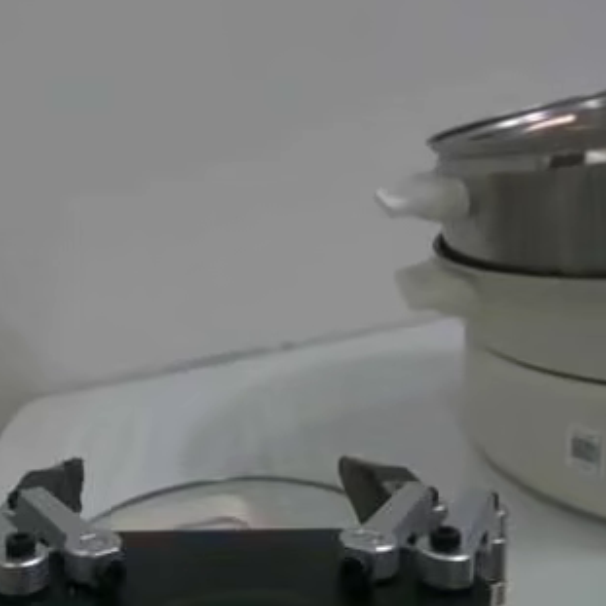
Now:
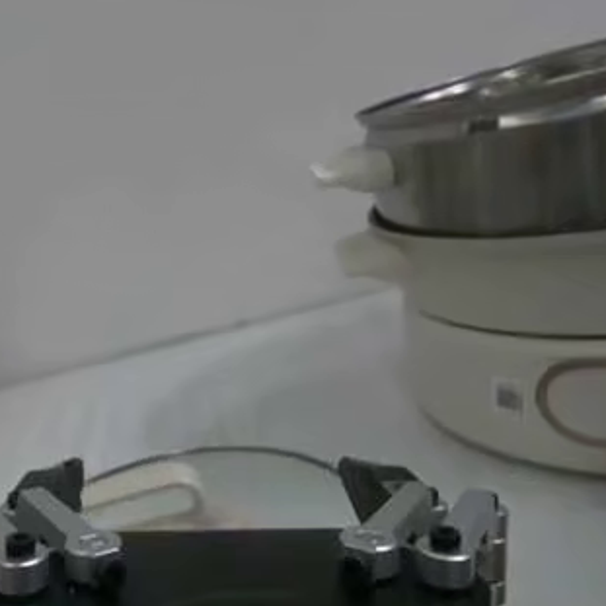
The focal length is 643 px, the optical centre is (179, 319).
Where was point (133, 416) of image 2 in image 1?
[172, 437]
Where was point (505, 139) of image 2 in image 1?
[594, 175]
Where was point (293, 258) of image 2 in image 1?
[342, 283]
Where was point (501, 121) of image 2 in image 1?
[589, 156]
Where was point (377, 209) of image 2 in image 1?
[443, 239]
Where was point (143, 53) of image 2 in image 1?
[201, 69]
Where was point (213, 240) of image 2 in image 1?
[261, 261]
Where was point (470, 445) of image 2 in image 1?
[533, 494]
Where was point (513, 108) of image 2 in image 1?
[603, 142]
